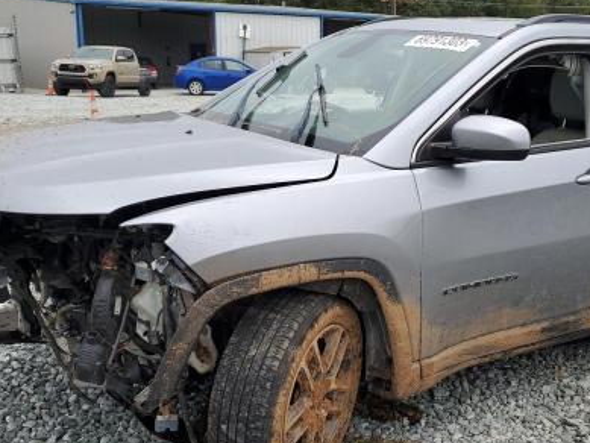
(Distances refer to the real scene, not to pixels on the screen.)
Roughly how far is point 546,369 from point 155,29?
1728 inches

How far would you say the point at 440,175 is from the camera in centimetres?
319

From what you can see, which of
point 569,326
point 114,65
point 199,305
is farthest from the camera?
point 114,65

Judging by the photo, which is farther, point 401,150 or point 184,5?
point 184,5

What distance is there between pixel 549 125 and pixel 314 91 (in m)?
1.23

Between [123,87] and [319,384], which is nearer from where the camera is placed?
[319,384]

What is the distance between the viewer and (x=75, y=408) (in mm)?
3738

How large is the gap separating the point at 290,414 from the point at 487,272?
1.06 m

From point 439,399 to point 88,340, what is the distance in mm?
1870

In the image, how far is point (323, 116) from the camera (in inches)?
138

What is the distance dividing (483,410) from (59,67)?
84.7 ft

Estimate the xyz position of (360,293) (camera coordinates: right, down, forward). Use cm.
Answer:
(25, 28, 307)

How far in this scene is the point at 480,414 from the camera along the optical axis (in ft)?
12.5

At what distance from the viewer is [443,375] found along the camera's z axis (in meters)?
3.41

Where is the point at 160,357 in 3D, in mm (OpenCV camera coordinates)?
(-475, 480, 2857)

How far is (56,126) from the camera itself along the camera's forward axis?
3.97 meters

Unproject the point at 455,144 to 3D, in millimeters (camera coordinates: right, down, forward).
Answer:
(626, -298, 3108)

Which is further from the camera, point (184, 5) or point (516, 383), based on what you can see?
point (184, 5)

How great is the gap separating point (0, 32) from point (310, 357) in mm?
29709

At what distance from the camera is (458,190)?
320 cm

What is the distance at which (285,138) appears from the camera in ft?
11.3

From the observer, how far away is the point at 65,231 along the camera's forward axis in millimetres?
2863

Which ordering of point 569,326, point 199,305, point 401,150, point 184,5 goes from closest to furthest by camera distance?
point 199,305, point 401,150, point 569,326, point 184,5
